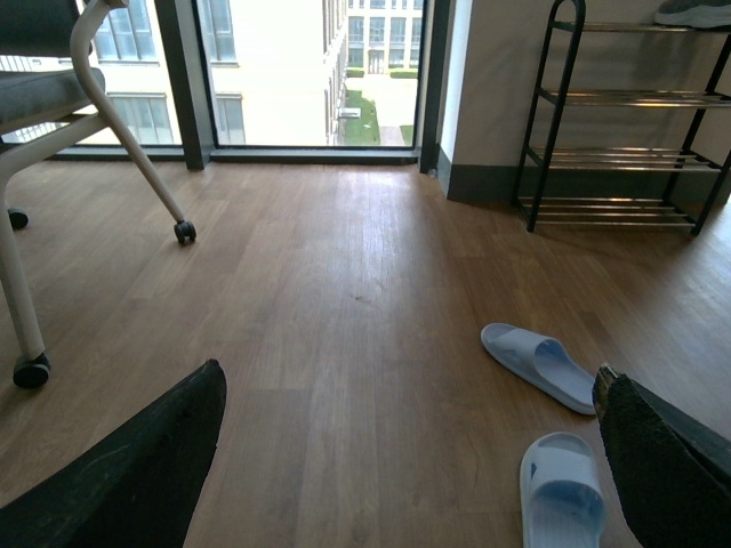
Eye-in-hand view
- Of the spot at (123, 347) and the spot at (150, 172), which lies nearer to the camera? Answer in a sentence.
- In the depth comparison of the spot at (123, 347) and the spot at (150, 172), the closer one is the spot at (123, 347).
- Of the spot at (462, 134) and the spot at (591, 256), which lies nearer to the camera? Answer in a sentence.
- In the depth comparison of the spot at (462, 134) and the spot at (591, 256), the closer one is the spot at (591, 256).
- Of the spot at (79, 191) and the spot at (123, 254), which lies nearer to the camera? Answer in a sentence.
- In the depth comparison of the spot at (79, 191) and the spot at (123, 254), the closer one is the spot at (123, 254).
- Can you tell if the spot at (617, 255) is more than 0.7 metres away from the camera? (yes/no)
- yes
- So how far is the spot at (591, 256) from the spot at (123, 347) (meters)? Answer in a sentence.
- The real-world distance between the spot at (591, 256) and the spot at (123, 347) is approximately 1.052 metres.
